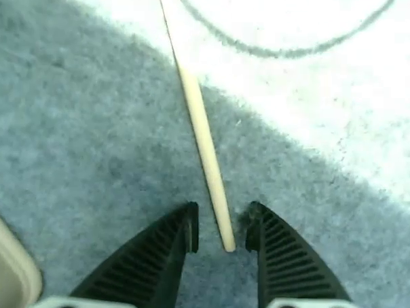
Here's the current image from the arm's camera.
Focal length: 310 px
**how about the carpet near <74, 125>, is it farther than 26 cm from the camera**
No.

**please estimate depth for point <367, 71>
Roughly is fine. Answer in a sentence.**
Looking through the camera, point <367, 71> is about 11 cm away.

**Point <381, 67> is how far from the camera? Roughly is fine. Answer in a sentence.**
From where the picture was taken, point <381, 67> is about 11 cm away.

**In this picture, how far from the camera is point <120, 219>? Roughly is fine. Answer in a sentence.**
The camera sees point <120, 219> at a depth of 12 cm.

